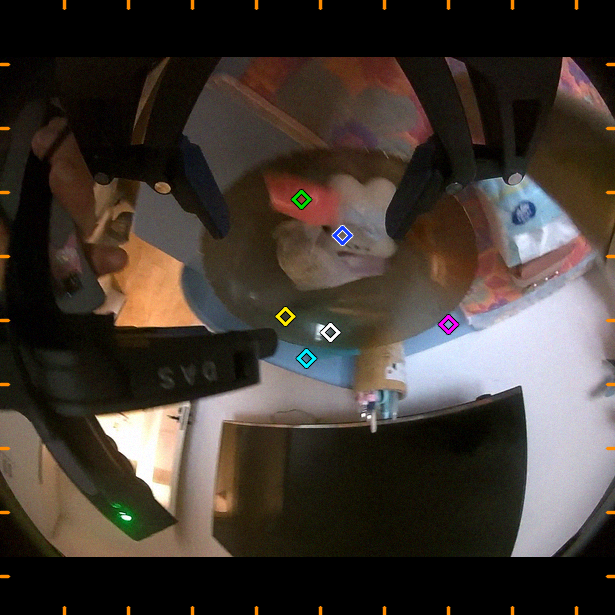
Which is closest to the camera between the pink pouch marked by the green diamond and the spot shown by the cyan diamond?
The pink pouch marked by the green diamond
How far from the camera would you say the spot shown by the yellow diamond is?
32.3cm
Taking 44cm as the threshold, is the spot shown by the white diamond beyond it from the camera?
No
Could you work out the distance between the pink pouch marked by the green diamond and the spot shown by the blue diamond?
6.0cm
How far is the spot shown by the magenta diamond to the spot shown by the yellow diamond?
30.1cm
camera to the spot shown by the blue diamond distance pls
21.7cm
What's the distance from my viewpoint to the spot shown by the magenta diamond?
38.8cm
